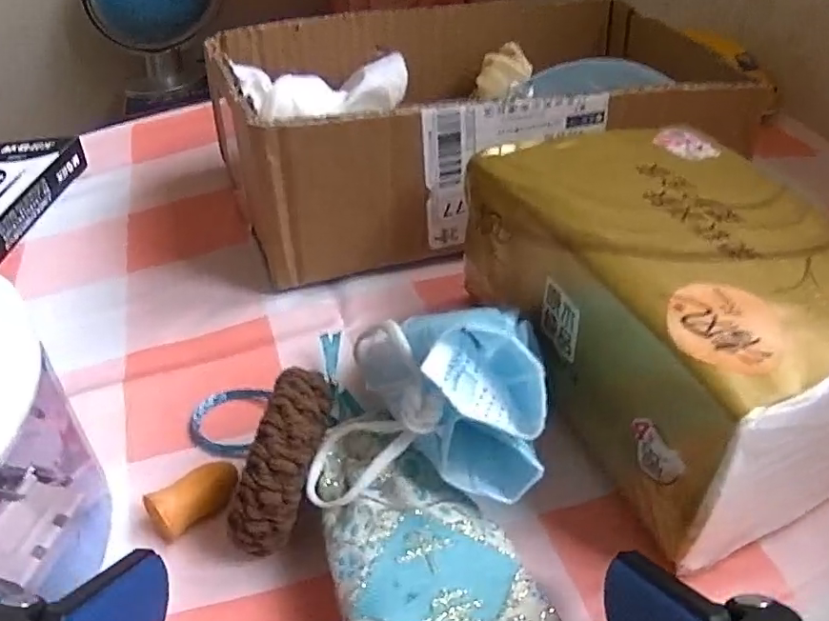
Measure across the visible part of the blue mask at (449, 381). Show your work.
True size ≈ 3.7 cm
Opposite edges: (445, 480), (453, 311)
Apparent size = sqrt((453 - 445)^2 + (480 - 311)^2) = 169 px
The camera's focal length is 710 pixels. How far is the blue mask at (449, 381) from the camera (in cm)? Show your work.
Distance = focal length * true size / apparent size = 710 * 3.7 / 169 = 15.5 cm
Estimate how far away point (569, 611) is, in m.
0.163
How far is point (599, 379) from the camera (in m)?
0.177
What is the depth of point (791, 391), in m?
0.132
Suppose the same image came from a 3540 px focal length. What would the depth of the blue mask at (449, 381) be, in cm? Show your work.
Distance = focal length * true size / apparent size = 3540 * 3.7 / 169 = 77.5 cm
